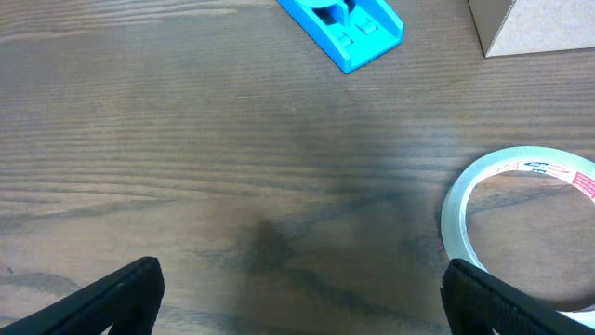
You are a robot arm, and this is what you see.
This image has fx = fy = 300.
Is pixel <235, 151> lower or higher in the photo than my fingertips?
Higher.
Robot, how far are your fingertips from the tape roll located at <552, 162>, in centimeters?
15.8 centimeters.
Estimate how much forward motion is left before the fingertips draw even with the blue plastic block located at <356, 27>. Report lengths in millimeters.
180 millimeters.
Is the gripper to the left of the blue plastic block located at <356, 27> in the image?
Yes.
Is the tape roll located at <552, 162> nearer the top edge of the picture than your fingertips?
Yes.
